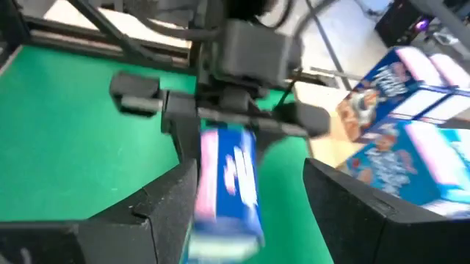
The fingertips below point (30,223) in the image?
no
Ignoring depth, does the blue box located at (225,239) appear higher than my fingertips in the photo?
no
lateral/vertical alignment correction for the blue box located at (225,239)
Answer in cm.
1.5 left; 5.4 down
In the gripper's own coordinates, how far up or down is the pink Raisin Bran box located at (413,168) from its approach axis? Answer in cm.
4.1 down
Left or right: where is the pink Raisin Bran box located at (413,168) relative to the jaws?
right
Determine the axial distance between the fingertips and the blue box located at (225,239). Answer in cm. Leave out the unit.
1.2
